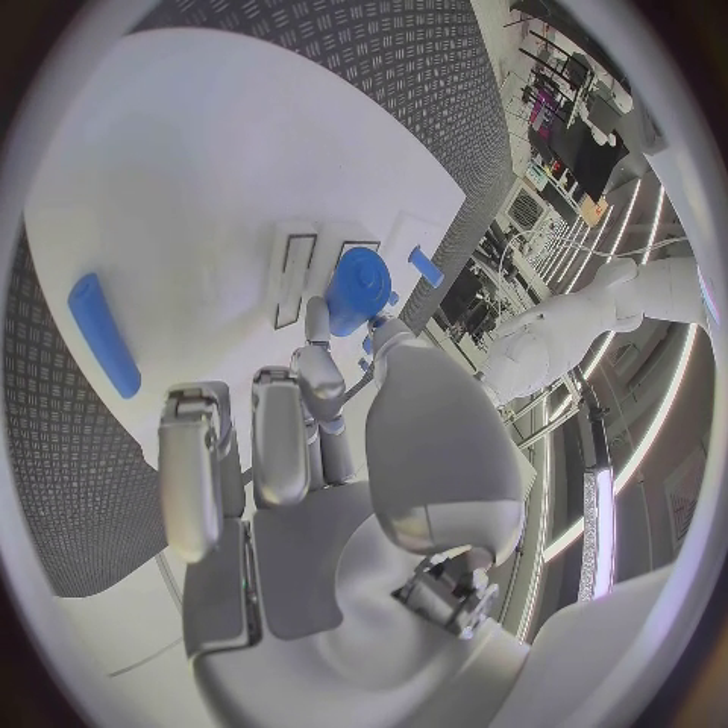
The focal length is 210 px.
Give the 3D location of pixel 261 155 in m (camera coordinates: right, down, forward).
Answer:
(-0.040, -0.070, 0.064)

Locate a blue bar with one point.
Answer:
(102, 335)

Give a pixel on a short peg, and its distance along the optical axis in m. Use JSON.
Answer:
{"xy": [425, 269], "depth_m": 0.214}

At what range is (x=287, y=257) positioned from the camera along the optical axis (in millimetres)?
99

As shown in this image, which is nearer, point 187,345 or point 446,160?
point 187,345

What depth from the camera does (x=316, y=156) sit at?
0.268 feet

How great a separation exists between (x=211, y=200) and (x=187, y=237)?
1.6cm

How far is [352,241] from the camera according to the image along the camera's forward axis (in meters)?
0.12

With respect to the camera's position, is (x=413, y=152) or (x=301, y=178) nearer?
(x=301, y=178)

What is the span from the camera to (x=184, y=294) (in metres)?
0.08

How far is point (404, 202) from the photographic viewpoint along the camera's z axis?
15.6cm

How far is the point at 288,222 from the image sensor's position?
0.10m

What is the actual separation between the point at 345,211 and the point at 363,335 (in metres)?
0.18

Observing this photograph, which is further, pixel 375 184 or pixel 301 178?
pixel 375 184

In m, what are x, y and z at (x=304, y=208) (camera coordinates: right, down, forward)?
(-0.029, -0.067, 0.098)

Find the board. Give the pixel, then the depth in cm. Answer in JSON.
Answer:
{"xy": [298, 279], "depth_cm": 11.6}

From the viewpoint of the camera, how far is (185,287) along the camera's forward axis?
0.07 meters

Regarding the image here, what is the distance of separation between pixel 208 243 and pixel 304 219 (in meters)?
0.05

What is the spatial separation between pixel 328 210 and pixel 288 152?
4.1cm

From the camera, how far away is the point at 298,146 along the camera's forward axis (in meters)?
0.07
